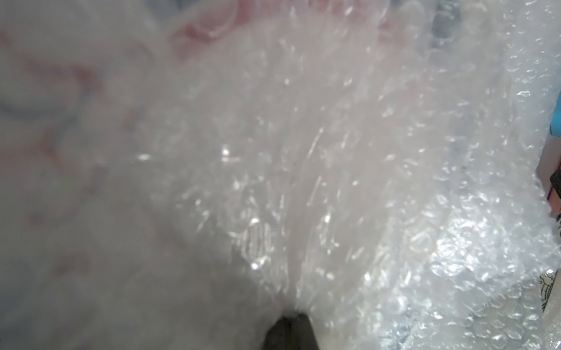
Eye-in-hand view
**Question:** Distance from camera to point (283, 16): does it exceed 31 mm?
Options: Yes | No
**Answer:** Yes

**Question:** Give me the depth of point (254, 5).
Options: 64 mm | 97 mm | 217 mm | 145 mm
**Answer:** 64 mm

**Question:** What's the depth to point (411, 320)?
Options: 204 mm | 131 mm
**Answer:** 131 mm

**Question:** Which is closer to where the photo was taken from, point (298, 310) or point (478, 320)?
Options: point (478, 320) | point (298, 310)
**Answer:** point (298, 310)

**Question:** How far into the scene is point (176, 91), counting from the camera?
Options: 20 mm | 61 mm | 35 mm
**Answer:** 61 mm

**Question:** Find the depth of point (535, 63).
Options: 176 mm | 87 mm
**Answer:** 176 mm

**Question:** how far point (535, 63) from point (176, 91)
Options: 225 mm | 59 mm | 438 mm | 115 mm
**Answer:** 225 mm

